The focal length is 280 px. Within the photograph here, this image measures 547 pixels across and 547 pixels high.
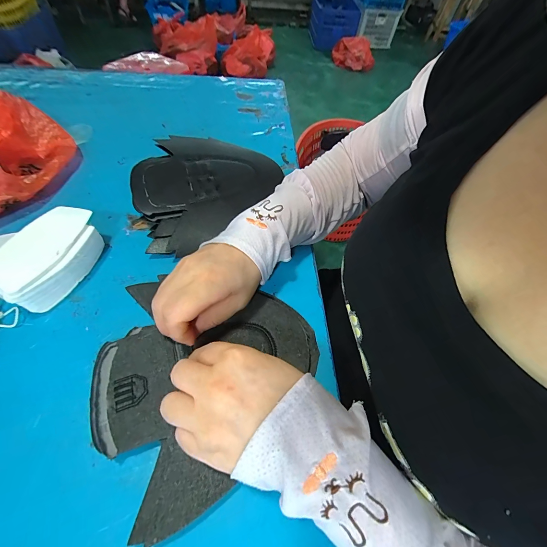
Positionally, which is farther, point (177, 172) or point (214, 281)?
point (177, 172)

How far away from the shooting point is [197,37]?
6.406 ft

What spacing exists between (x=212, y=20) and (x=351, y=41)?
1.079 m

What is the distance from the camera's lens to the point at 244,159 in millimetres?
390

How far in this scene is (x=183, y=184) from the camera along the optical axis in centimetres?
34.4

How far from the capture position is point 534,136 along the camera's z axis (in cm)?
14.9

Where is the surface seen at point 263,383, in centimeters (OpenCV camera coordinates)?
(-0.6, 7.0, 17.8)

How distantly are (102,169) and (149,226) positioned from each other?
0.152m

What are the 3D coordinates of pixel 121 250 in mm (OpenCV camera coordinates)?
(-181, -28, 330)

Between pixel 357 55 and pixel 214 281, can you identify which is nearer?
pixel 214 281

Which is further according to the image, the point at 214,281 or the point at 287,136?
the point at 287,136

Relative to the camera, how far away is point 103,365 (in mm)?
247

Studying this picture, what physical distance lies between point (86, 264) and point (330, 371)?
27.8 cm

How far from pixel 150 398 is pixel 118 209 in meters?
0.251

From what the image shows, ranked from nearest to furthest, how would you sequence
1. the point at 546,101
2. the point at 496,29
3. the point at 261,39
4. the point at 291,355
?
the point at 546,101, the point at 496,29, the point at 291,355, the point at 261,39

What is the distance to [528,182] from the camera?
5.68 inches

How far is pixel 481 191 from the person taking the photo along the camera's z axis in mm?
162

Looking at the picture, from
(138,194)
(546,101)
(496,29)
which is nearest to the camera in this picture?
(546,101)

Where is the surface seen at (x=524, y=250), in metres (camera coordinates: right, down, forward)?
(0.128, -0.012, 0.141)

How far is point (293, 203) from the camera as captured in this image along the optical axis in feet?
0.980

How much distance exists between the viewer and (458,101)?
0.193m

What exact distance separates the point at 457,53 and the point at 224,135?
14.42 inches

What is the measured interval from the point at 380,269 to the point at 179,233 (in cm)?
23.1
